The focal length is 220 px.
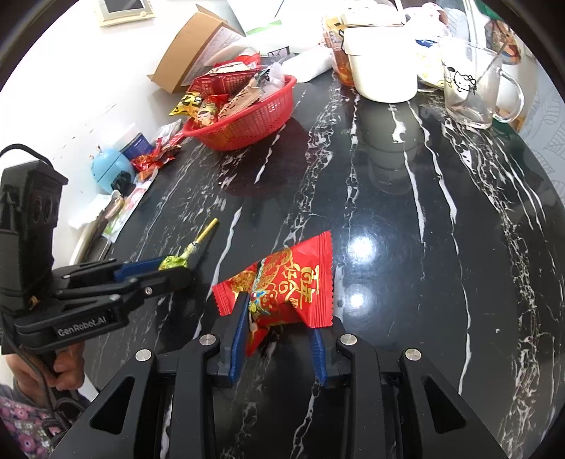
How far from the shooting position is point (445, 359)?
7.9 cm

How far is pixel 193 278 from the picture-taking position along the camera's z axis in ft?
0.57

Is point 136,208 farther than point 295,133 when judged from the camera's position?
Yes

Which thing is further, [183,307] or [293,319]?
[183,307]

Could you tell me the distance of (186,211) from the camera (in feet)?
0.78

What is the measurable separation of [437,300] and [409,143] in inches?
6.27

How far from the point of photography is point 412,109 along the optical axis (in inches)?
8.18

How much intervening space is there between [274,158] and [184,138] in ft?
1.01

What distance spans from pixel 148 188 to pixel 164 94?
0.41m

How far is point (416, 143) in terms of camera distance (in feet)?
0.57

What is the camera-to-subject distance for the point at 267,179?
21.4 centimetres

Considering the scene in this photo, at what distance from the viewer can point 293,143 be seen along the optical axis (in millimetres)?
239

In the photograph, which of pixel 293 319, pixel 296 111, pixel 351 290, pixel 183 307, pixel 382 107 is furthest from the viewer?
pixel 296 111

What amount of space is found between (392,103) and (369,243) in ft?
0.78

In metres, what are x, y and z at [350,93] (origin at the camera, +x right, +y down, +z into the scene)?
(0.119, -0.242, 0.281)

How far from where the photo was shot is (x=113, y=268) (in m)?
0.15

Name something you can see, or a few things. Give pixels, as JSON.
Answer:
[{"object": "glass mug", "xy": [473, 84]}, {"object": "cardboard box", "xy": [190, 49]}]

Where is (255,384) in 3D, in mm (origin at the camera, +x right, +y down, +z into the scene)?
(-14, 87, 110)
